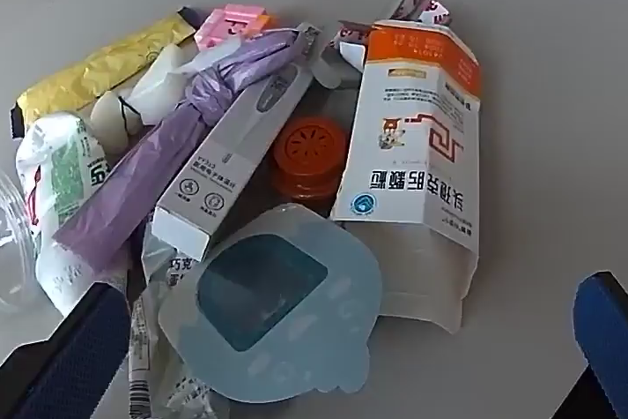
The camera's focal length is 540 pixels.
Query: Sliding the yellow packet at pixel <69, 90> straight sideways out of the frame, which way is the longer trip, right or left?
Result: right
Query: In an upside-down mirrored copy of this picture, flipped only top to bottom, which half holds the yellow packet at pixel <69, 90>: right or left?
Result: left
